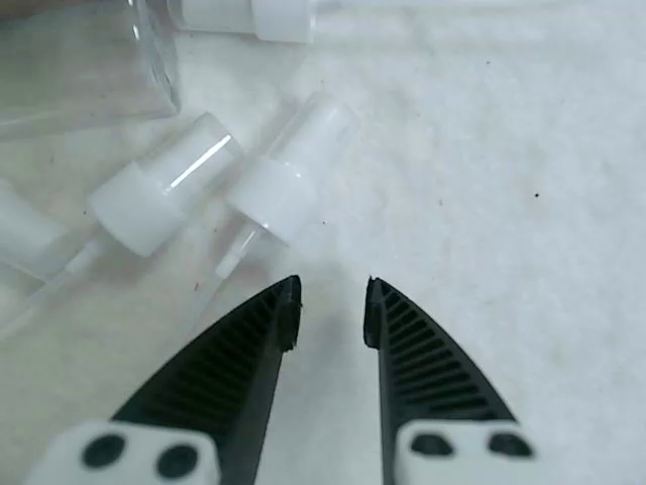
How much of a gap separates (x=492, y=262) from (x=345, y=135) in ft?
0.201

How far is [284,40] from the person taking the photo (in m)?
0.143

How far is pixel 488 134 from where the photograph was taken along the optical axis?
14.9cm

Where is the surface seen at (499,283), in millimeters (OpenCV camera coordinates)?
(53, 13, 145)

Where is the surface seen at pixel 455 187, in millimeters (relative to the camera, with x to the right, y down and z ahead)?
(40, -18, 148)

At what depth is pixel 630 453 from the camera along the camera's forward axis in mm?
141

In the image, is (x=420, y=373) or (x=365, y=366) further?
(x=365, y=366)

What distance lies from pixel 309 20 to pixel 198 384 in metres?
0.106

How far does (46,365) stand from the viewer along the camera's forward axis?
142mm

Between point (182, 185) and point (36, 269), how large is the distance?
0.158 ft

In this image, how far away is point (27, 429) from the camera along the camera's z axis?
0.141 m

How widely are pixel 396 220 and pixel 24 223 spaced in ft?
0.358

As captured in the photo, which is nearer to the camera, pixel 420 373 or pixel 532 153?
pixel 420 373

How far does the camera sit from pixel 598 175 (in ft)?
0.487

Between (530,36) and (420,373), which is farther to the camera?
(530,36)

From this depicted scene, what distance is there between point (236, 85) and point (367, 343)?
0.092 meters

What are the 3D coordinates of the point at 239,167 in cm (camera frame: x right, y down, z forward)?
(-3.0, -2.4, 14.5)

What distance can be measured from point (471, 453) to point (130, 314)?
0.112 m

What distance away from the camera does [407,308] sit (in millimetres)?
122

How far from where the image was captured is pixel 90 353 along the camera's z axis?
0.143 meters

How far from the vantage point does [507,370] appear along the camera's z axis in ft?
0.467
